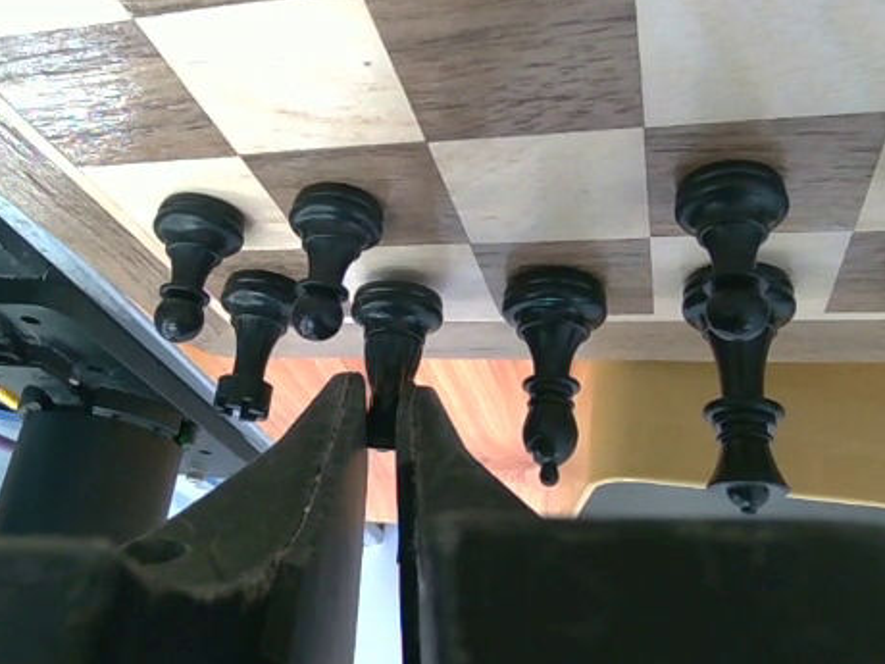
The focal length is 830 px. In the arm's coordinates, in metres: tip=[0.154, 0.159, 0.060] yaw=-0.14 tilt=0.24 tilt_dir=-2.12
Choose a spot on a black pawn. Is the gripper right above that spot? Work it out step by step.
Black pawn: pixel (395, 318)
Spot straight below the gripper: (395, 282)
Gap right in the picture: about 0.000 m
Gap up in the picture: about -0.006 m
Picture right, in the arm's axes = (cos(yaw), sin(yaw)) = (cos(-0.14), sin(-0.14)) = (0.990, -0.140)
Picture up, in the arm's axes = (-sin(yaw), cos(yaw)) = (0.140, 0.990)
Move = gap right * picture right + gap up * picture up = 0.000 * (0.990, -0.140) + (-0.006) * (0.140, 0.990) = (-0.001, -0.006) m
New position = tip + move = (0.154, 0.159) + (-0.001, -0.006) = (0.153, 0.153) m
Distance to move = sqrt((-0.001)^2 + (-0.006)^2) = 0.006 m
Lined up (within 0.02 m)? 0.006 < 0.02, so yes
